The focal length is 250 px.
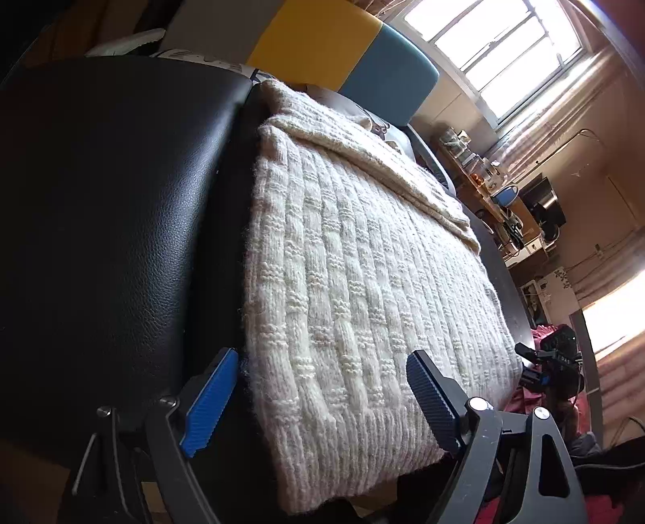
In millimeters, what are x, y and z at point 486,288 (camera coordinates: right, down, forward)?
(284, 12, 364)

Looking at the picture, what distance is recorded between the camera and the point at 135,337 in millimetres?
104

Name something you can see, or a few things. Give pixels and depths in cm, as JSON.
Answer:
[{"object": "cream knitted sweater", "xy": [363, 282], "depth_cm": 18.9}]

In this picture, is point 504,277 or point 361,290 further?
point 504,277

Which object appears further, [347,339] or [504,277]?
[504,277]

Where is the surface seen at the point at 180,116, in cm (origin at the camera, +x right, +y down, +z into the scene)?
(-15.8, -18.3, 19.7)

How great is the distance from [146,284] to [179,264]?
0.086 ft

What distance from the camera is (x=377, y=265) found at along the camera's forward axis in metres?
0.21

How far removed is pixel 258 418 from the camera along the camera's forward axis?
10.6cm

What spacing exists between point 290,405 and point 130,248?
0.13 metres

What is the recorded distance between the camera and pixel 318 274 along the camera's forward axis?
16.6 centimetres

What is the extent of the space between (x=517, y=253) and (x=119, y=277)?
225.6cm

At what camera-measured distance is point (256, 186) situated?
17.6 centimetres

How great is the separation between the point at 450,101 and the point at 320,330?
64.85 inches

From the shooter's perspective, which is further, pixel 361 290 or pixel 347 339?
pixel 361 290

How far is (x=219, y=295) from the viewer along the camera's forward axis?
0.14 metres

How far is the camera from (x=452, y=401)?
2.97 inches

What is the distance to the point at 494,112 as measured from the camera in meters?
1.13
